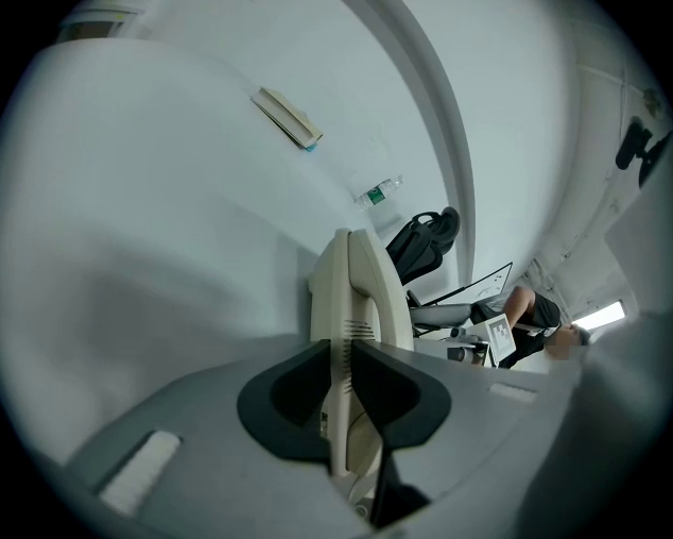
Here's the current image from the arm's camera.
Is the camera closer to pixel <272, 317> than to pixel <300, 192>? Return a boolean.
true
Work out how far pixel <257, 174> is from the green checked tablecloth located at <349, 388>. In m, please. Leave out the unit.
not visible
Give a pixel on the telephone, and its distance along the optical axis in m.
<358, 295>, 0.12 metres
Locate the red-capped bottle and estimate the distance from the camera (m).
no red-capped bottle visible
